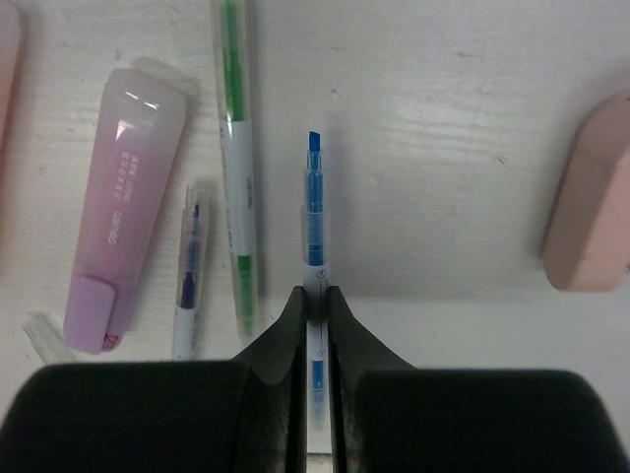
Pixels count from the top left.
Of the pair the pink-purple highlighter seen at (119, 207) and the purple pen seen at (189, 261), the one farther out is the purple pen.
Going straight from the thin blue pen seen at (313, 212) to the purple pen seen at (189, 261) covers 5.4 cm.
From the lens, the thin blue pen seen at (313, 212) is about 13.0 cm away.
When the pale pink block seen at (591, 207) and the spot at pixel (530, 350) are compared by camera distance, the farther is the spot at pixel (530, 350).
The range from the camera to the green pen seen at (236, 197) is 13.2 cm.
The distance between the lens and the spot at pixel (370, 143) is 12.6 cm.
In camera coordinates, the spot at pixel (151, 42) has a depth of 11.2 cm.
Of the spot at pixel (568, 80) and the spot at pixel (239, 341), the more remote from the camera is the spot at pixel (239, 341).
